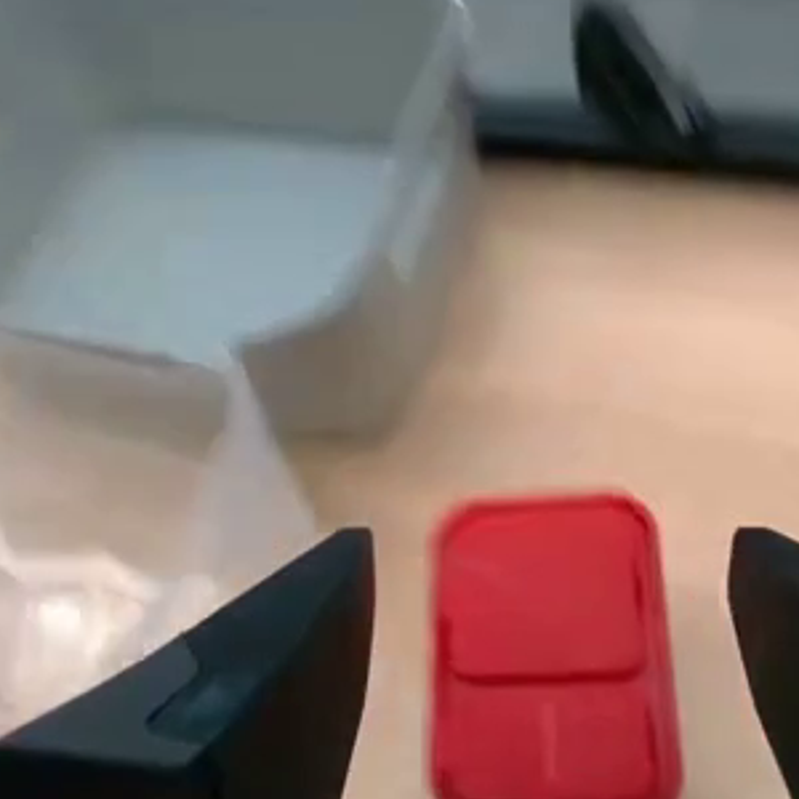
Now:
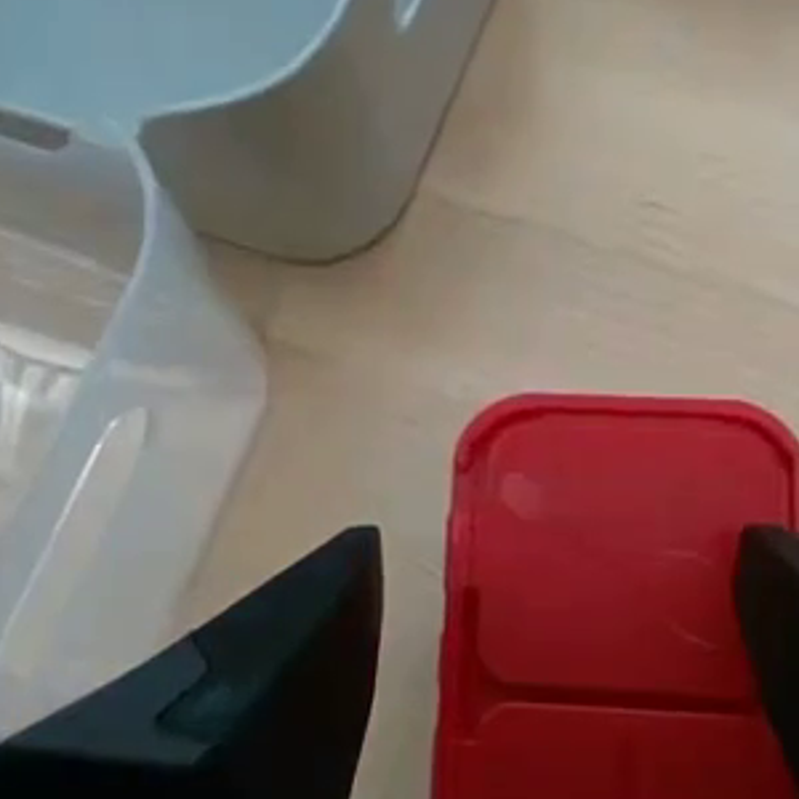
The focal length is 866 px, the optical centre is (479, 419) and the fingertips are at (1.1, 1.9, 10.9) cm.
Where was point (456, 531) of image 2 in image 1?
[434, 586]
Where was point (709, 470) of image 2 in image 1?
[599, 537]
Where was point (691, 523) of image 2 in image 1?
[588, 570]
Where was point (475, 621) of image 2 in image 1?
[448, 641]
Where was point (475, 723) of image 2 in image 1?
[451, 705]
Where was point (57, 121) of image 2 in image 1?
[168, 351]
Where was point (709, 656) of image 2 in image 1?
[605, 648]
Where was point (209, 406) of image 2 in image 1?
[275, 554]
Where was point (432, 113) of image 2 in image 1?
[429, 327]
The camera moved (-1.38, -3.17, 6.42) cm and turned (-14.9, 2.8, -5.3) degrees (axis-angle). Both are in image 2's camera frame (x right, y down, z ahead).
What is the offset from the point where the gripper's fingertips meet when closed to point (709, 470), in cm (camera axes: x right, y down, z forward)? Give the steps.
Same point in image 1: (599, 537)
Lens distortion: small
Corrected for the turn = (599, 537) rotated by (14.9, -2.8, 5.3) degrees = (555, 319)
Shift in x = 555 - 709 = -154 px
Pixels from centre = 555 - 479 = 76 px
Depth = (focal length * move right - pixels from centre * move ahead) / shift = (866 * (-1.38) - 76 * 6.42) / (-154) = (-1195.08 - 487.92) / (-154) = -1683 / (-154) = 10.9 cm
Right of the camera = (x - centre x) * depth / focal length = (709 - 479) * 10.9 / 866 = 2.9 cm
Down from the camera = (y - centre y) * depth / focal length = (470 - 419) * 10.9 / 866 = 0.6 cm
Offset = (right, down, depth) - fingertips = (2.9, 0.6, 10.9) - (1.1, 1.9, 10.9) = (1.8, -1.3, 0.0) cm
Would the fingertips close on that exact spot? maybe
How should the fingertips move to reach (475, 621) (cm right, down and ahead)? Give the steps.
Same point in image 1: (448, 641)
Lens distortion: small
Corrected for the turn = (448, 641) rotated by (14.9, -2.8, 5.3) degrees = (397, 406)
Shift in y = 406 - 621 = -215 px
Pixels from centre = 406 - 419 = -13 px
Depth = (focal length * move down - pixels from centre * move ahead) / shift = (866 * (-3.17) - (-13) * 6.42) / (-215) = (-2745.22 - (-83.46)) / (-215) = -2661.76 / (-215) = 12.4 cm
Right of the camera = (x - centre x) * depth / focal length = (475 - 479) * 12.4 / 866 = -0.1 cm
Down from the camera = (y - centre y) * depth / focal length = (621 - 419) * 12.4 / 866 = 2.9 cm
Offset = (right, down, depth) - fingertips = (-0.1, 2.9, 12.4) - (1.1, 1.9, 10.9) = (-1.2, 1.0, 1.5) cm
Would the fingertips close on that exact spot? maybe
